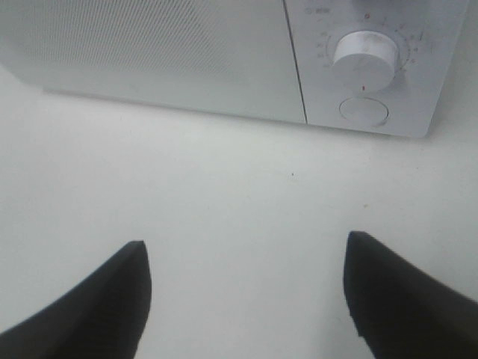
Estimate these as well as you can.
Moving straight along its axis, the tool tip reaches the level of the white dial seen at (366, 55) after 0.121 metres.
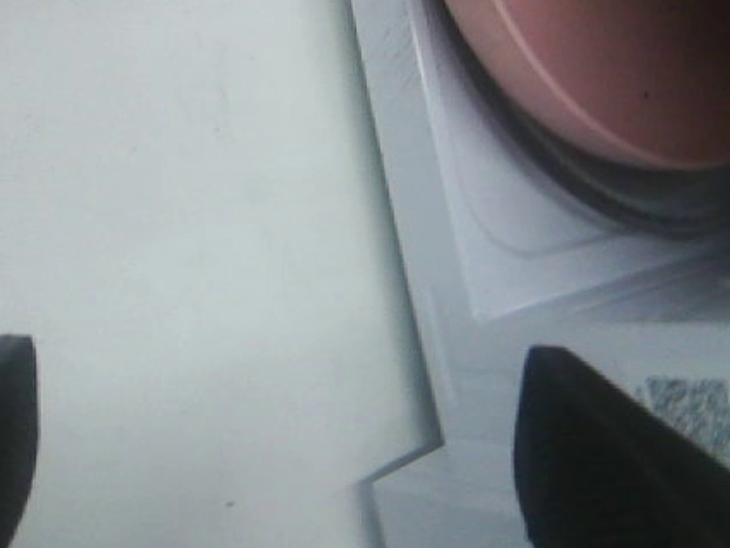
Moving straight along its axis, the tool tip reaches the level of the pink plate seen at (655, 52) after 0.213 metres.
